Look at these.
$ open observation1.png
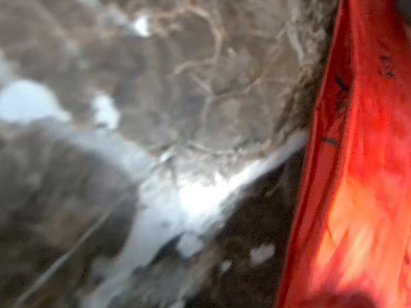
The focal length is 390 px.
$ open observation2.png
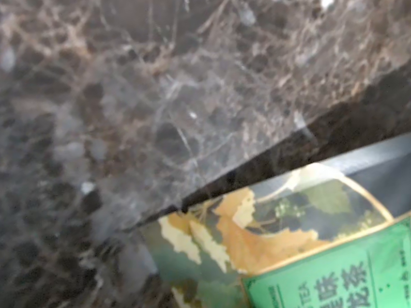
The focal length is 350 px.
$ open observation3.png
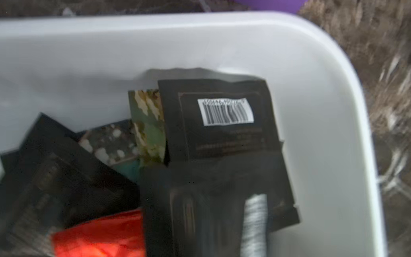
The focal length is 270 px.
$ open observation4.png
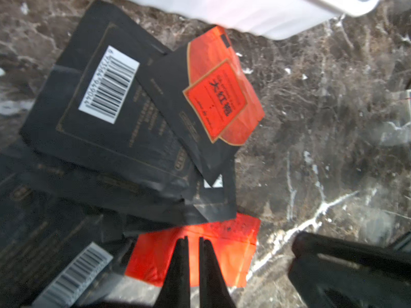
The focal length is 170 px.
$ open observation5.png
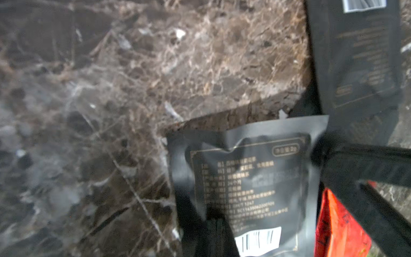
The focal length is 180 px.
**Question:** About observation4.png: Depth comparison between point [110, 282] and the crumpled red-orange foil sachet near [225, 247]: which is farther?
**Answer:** crumpled red-orange foil sachet near [225, 247]

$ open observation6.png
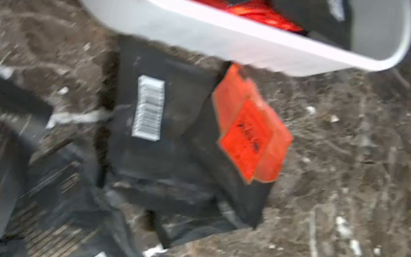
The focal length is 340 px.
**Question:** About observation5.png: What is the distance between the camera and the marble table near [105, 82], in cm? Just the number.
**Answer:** 7.4

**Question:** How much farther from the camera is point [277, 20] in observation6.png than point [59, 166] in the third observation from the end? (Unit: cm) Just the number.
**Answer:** 17.8

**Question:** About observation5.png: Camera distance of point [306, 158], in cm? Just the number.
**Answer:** 10.0

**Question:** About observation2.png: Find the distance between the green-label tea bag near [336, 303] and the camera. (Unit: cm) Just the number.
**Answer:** 9.3

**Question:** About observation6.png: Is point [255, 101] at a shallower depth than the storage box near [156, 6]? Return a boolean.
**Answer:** false

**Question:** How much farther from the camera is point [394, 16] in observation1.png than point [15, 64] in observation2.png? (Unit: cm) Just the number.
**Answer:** 2.0

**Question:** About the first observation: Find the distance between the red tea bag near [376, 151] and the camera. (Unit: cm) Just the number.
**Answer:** 8.2

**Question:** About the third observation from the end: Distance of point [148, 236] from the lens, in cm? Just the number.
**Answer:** 10.4

